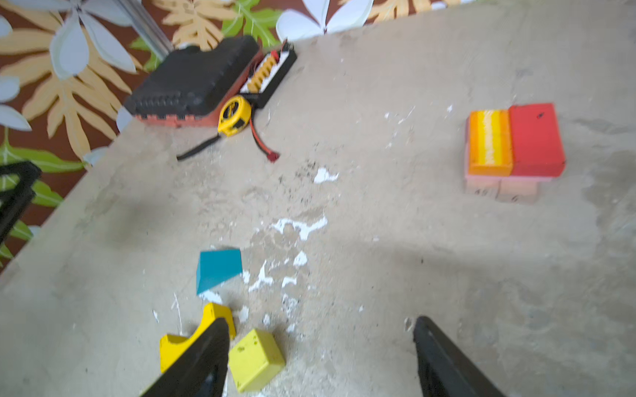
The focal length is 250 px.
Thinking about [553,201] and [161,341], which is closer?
[553,201]

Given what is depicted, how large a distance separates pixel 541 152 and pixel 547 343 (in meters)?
0.12

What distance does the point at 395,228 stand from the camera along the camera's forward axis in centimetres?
23.7

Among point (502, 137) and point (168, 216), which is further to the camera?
point (168, 216)

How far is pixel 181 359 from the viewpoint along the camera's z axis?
7.4cm

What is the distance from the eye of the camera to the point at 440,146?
0.27 m

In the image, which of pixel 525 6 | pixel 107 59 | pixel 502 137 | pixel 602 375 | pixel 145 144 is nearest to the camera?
pixel 602 375

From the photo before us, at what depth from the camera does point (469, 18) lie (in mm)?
356

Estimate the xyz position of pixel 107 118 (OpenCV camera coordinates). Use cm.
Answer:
(-51.6, -18.5, 60.8)

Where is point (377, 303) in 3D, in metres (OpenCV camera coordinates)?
(0.050, 0.082, 0.211)

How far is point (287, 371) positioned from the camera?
21.0cm

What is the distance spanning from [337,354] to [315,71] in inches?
15.61

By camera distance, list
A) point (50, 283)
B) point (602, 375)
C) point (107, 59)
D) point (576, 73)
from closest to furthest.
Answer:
point (602, 375) < point (576, 73) < point (50, 283) < point (107, 59)

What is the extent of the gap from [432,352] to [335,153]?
252mm

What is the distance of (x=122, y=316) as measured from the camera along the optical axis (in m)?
0.30

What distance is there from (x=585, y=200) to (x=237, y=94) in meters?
0.47

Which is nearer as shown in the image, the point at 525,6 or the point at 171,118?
the point at 525,6

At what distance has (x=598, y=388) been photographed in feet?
0.48

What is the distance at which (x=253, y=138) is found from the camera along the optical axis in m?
0.39

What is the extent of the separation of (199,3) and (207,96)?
324 millimetres

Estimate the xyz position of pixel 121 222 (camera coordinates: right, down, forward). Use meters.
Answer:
(-0.313, 0.036, 0.401)

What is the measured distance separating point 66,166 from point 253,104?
0.47 m

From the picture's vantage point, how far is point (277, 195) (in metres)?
0.31
